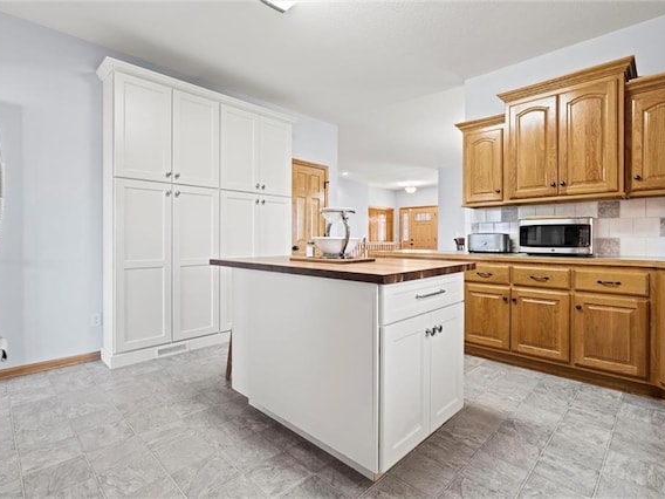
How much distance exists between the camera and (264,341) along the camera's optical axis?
78.8 inches

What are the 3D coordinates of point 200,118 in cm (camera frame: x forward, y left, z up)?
(345, 125, 124)

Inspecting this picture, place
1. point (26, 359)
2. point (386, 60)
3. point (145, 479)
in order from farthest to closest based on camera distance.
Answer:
point (386, 60) → point (26, 359) → point (145, 479)

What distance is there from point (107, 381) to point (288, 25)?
3017mm

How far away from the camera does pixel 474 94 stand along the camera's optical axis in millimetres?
3693

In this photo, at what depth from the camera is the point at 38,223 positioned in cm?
284

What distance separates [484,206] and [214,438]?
117 inches

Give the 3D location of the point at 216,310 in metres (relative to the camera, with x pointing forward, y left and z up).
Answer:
(3.61, 1.16, -0.61)

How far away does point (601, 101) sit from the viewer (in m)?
2.61

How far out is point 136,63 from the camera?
3.39 metres

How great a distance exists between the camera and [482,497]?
1.40 m

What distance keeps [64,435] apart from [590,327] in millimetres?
3268

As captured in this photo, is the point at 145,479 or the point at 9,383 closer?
the point at 145,479

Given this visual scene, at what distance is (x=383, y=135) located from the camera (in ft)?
19.5

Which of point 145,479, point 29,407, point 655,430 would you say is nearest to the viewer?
point 145,479

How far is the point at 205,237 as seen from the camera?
138 inches

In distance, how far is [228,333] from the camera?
147 inches

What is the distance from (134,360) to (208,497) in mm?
1966

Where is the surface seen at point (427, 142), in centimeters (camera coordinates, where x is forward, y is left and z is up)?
(626, -167, 187)

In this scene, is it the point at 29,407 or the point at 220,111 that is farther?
the point at 220,111

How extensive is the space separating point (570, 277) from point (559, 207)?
0.85 m

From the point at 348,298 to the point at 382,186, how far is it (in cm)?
1009

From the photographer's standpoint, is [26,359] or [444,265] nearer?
[444,265]
